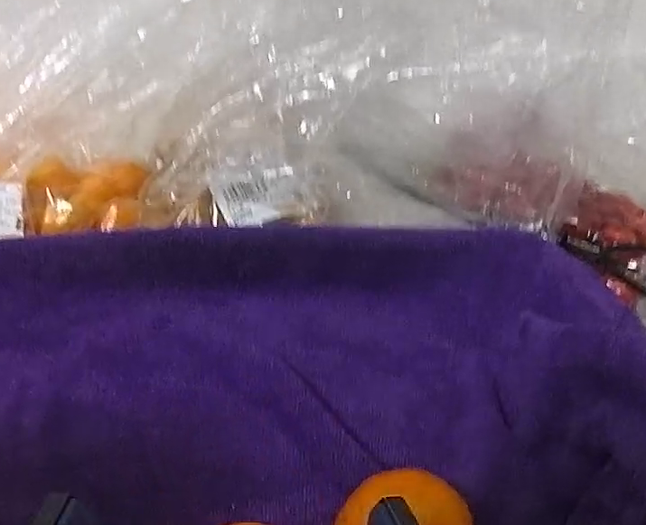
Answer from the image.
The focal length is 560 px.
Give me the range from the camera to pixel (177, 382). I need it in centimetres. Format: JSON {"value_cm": 21.2}
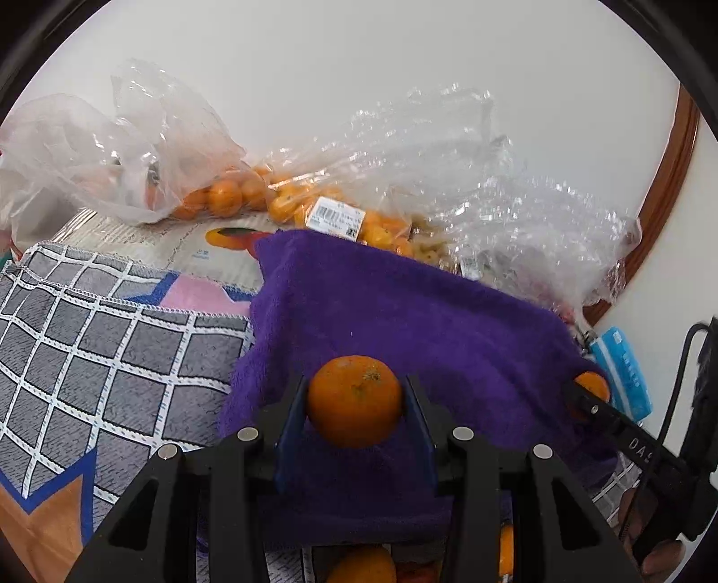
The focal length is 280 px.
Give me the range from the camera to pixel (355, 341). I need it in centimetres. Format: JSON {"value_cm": 19.5}
